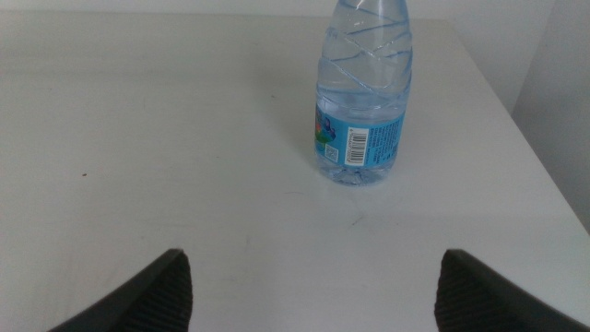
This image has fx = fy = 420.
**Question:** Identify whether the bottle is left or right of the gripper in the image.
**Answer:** Right.

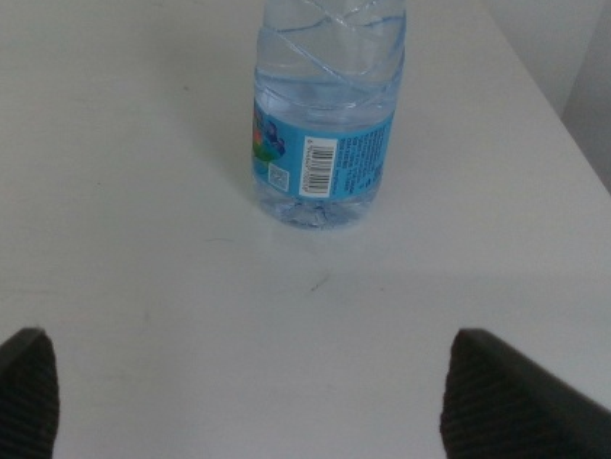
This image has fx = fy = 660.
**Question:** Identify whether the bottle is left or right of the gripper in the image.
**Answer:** Right.

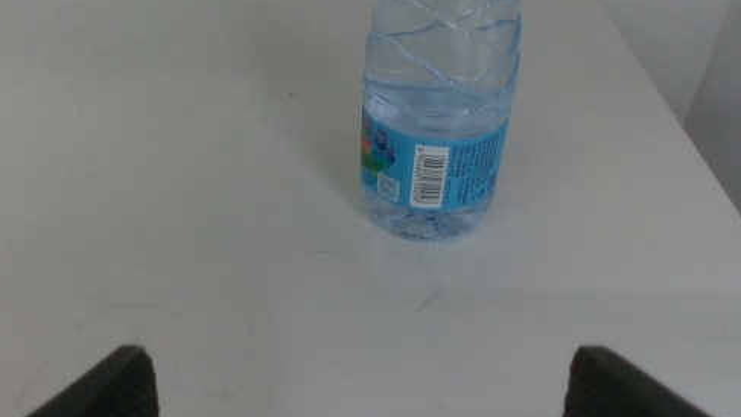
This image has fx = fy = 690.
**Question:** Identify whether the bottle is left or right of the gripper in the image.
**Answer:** Right.

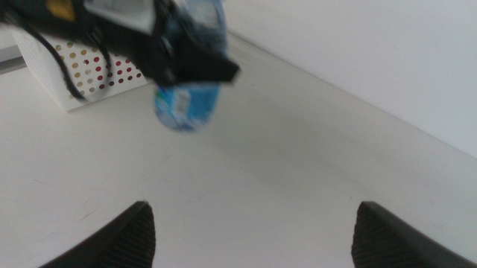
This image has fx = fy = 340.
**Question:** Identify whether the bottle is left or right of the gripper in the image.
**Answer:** Left.

